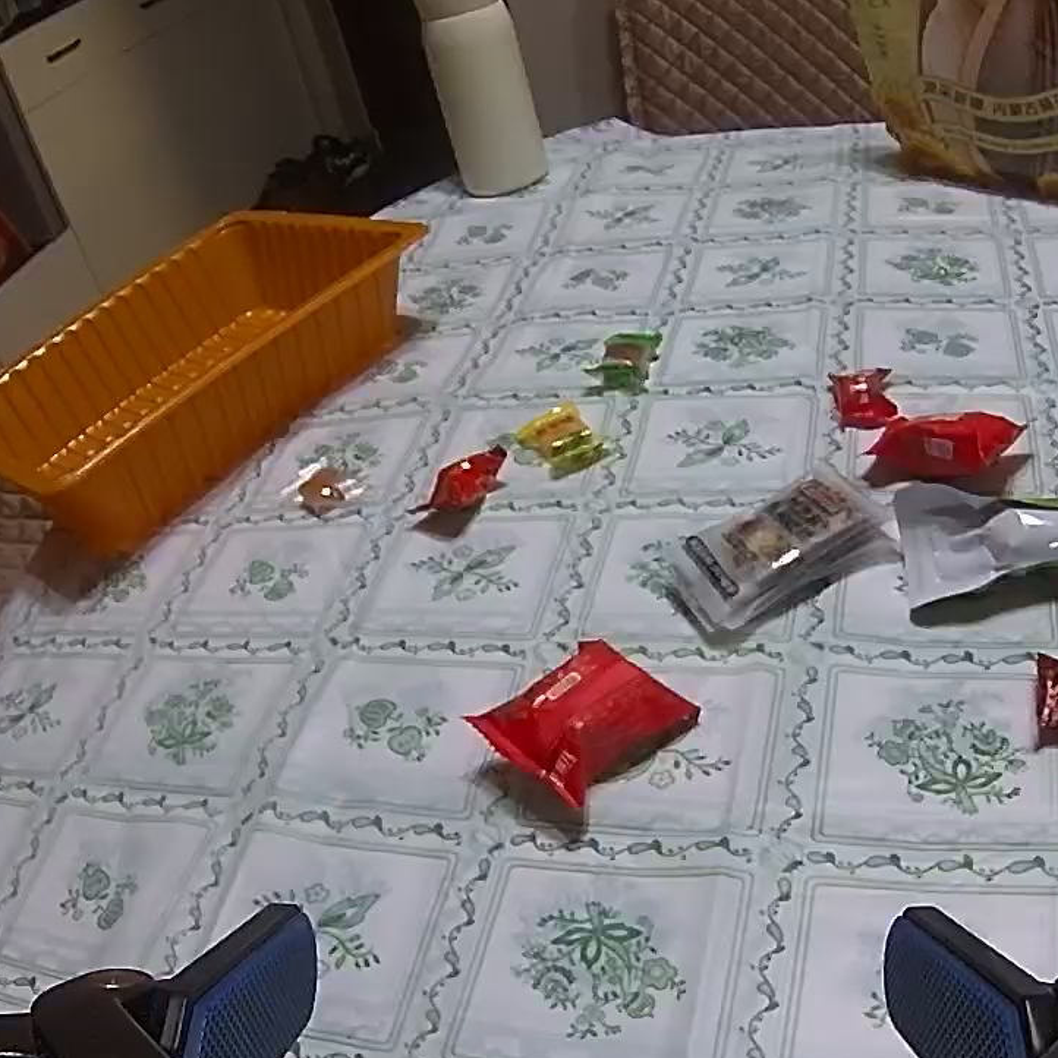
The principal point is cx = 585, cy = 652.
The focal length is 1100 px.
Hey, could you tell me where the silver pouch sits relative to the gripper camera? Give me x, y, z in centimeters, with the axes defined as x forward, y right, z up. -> [38.2, 16.1, 4.4]
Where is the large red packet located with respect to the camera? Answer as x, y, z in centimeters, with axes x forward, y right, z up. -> [36.1, -0.6, -2.1]
